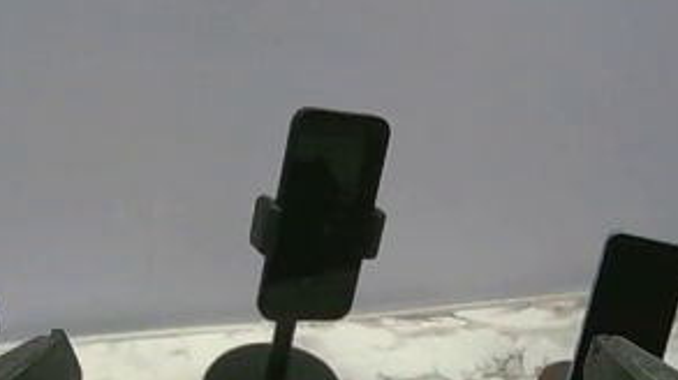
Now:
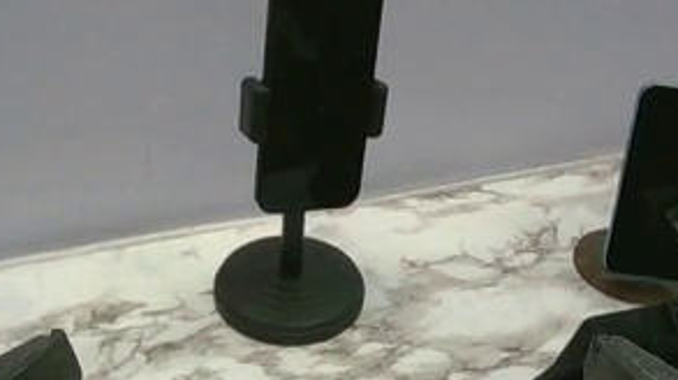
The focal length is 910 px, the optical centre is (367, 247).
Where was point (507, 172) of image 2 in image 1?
[478, 301]
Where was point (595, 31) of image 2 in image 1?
[567, 179]
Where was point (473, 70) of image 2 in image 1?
[455, 205]
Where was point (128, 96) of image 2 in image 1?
[141, 201]
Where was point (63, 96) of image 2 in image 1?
[82, 196]
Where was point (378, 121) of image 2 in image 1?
[374, 245]
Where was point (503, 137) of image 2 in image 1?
[477, 268]
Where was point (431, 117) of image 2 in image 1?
[414, 244]
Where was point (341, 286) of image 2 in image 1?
out of view
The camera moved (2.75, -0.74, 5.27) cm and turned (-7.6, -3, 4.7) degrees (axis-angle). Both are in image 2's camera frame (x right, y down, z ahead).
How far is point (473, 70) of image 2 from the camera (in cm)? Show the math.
Match in image 1: (455, 205)
Lens distortion: small
With the camera's turn undone = (455, 205) rotated by (7.6, 3, -4.7) degrees = (496, 73)
Parallax in x = 496 − 473 = 23 px
Pixels from centre = 496 − 367 = 129 px
Depth = (focal length × move right − pixels from centre × move ahead) ÷ parallax = (910 × 2.75 − 129 × 5.27) ÷ 23 = (2502.5 − 679.83) ÷ 23 = 1822.67 ÷ 23 = 79.2 cm
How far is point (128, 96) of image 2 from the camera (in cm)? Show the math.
Match in image 1: (141, 201)
Lens distortion: small
With the camera's turn undone = (141, 201) rotated by (7.6, 3, -4.7) degrees = (180, 97)
Parallax in x = 180 − 128 = 52 px
Pixels from centre = 180 − 367 = -187 px
Depth = (focal length × move right − pixels from centre × move ahead) ÷ parallax = (910 × 2.75 − (-187) × 5.27) ÷ 52 = (2502.5 − (-985.49)) ÷ 52 = 3487.99 ÷ 52 = 67.1 cm
